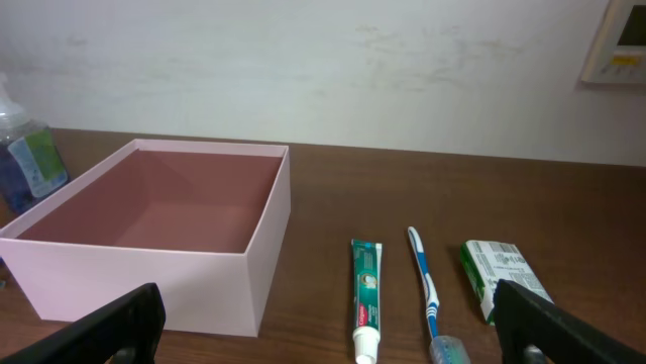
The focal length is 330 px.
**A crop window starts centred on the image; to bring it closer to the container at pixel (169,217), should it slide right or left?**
Left.

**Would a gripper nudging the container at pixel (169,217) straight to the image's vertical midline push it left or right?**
Right.

